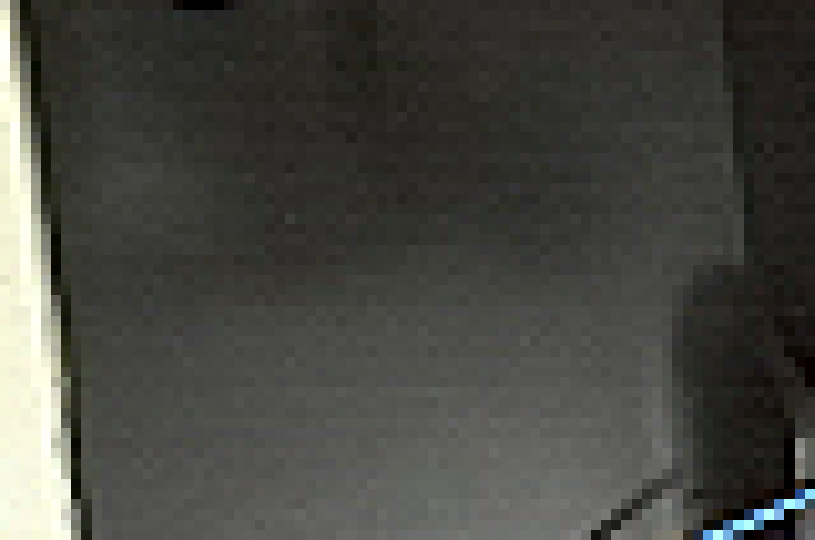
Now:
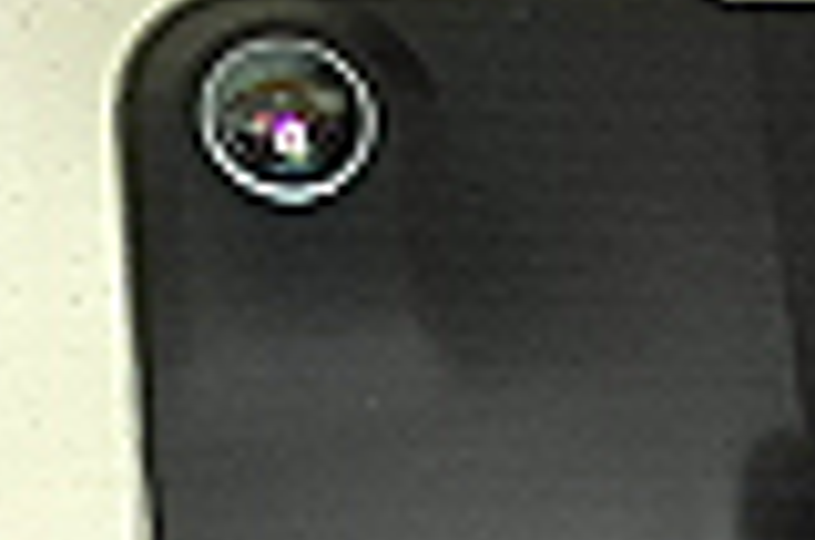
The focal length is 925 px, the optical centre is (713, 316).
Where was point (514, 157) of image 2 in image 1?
out of view
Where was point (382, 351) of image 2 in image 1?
[302, 164]
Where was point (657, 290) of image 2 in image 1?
[596, 111]
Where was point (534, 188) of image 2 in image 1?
out of view
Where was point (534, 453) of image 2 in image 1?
[466, 276]
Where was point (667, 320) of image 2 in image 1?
[606, 144]
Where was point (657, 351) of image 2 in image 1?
[595, 176]
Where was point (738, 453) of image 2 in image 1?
[678, 283]
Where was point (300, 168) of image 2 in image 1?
out of view
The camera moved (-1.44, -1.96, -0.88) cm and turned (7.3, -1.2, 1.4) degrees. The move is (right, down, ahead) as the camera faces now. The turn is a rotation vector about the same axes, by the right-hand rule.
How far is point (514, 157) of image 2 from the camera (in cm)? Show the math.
In image 1: out of view, so can't triangulate
Depth by eye ≈ 33.8 cm
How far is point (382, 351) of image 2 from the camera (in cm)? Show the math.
In image 1: (302, 164)
Lens distortion: small
With the camera's turn undone = (302, 164) rotated by (-7.3, 1.2, -1.4) degrees = (328, 294)
Parallax in y = 294 - 351 = -57 px
Pixels from centre = 294 - 316 = -22 px
Depth = (focal length × move down - pixels from centre × move ahead) / parallax = (925 × (-1.96) - (-22) × (-0.88)) / (-57) = (-1813 - 19.36) / (-57) = -1832.36 / (-57) = 32.1 cm
